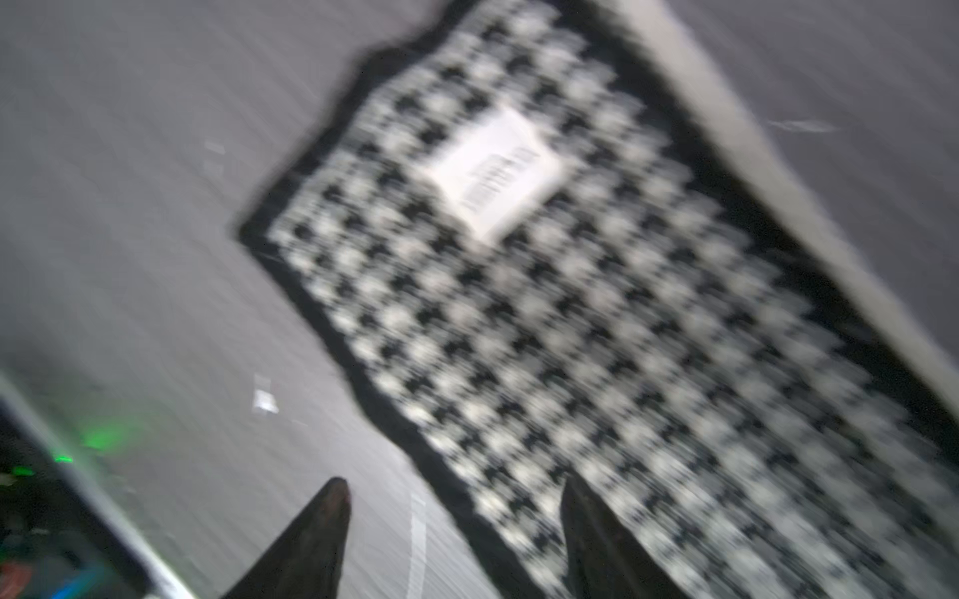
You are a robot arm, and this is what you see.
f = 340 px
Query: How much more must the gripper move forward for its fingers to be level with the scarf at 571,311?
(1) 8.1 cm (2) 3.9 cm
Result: 1
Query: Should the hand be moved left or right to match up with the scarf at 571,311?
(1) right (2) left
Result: 1
